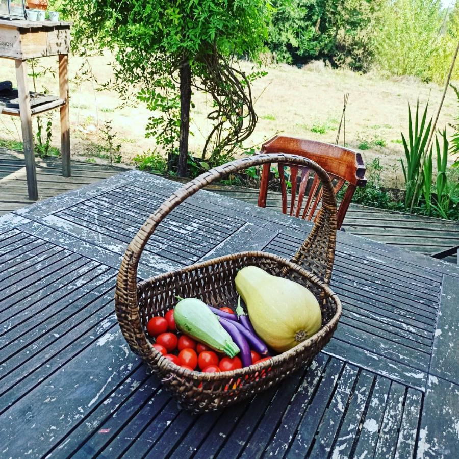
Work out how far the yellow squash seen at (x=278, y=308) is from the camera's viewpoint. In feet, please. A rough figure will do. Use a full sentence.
The z-distance from the camera to the yellow squash seen at (x=278, y=308) is 4 feet.

